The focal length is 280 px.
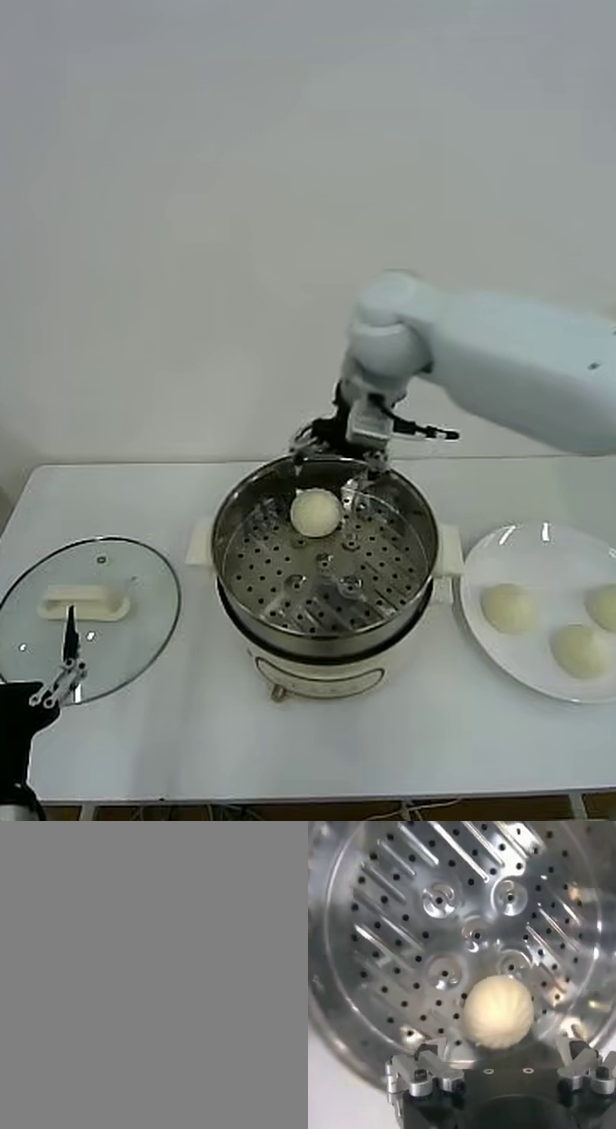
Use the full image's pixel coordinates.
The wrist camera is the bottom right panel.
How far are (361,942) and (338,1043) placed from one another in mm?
99

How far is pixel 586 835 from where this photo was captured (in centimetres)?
26.5

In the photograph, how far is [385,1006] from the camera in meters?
0.29

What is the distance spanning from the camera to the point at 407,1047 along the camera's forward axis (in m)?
0.29

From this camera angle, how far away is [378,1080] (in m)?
0.22

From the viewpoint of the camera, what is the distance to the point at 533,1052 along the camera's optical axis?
29.7 cm

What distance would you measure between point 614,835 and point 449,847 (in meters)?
0.15

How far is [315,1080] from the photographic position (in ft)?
1.45

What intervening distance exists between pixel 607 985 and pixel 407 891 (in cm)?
22.2

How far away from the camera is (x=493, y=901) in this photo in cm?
28.0

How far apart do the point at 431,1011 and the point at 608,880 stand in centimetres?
22.7

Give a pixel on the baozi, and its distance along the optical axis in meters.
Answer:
[497,1013], 0.245 meters

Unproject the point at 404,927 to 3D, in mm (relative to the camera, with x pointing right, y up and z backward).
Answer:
(-55, 45, -274)

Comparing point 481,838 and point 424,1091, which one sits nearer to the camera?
point 424,1091

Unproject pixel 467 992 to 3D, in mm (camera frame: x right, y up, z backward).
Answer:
(6, -19, -297)

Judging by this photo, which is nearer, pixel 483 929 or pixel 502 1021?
pixel 502 1021

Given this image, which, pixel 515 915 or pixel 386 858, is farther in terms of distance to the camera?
pixel 515 915

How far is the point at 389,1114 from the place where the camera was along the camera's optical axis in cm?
47.3

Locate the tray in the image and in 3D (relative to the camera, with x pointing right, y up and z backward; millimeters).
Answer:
[471,921], at (10, 54, -281)
